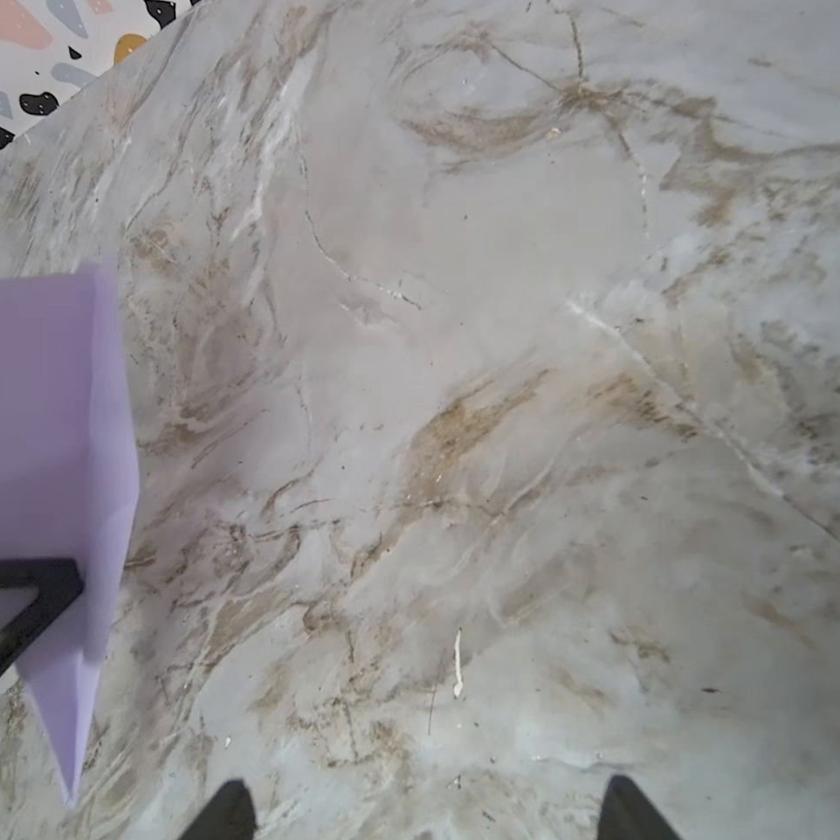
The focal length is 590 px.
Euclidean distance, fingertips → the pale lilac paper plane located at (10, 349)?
My estimate: 19.3 centimeters.

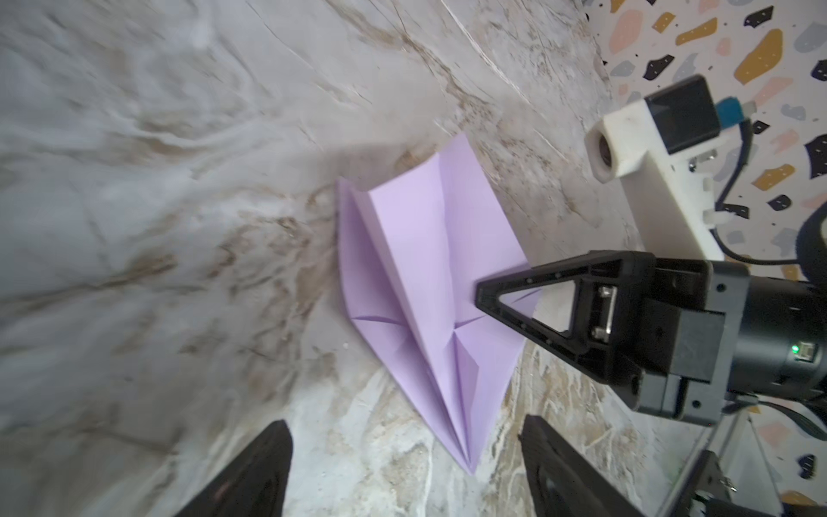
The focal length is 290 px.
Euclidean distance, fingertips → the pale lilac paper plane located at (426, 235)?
My estimate: 10.2 centimeters.

